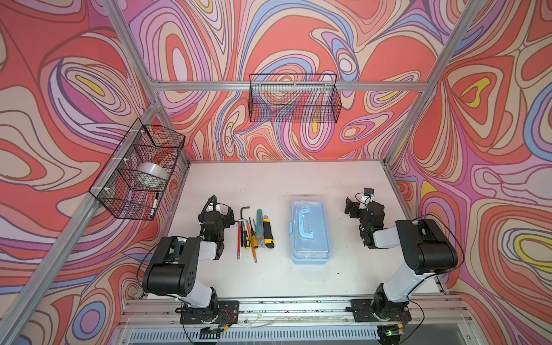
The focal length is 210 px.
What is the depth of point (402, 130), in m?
1.104
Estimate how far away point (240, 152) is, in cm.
123.7
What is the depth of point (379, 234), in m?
0.701
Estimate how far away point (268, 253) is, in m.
0.895
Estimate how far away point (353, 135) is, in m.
1.168
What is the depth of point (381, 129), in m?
1.141
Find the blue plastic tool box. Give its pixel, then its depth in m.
(309, 235), 0.811 m
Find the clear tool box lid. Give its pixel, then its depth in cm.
(309, 232), 81.5 cm
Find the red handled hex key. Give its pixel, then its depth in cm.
(239, 231), 94.0 cm
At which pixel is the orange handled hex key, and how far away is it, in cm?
(247, 224), 97.1 cm
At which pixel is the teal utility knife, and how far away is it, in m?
(260, 217), 0.984 m
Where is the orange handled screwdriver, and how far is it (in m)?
(255, 237), 0.907 m
